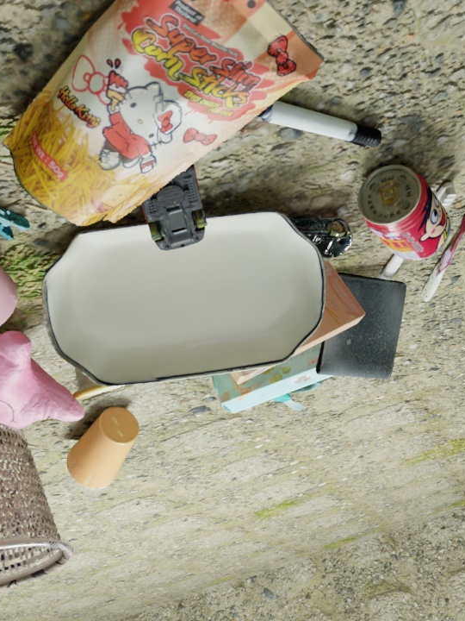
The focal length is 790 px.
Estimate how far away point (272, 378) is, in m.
0.97
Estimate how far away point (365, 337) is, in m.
0.91
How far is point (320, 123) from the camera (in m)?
0.64
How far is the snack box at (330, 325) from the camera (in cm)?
82.4
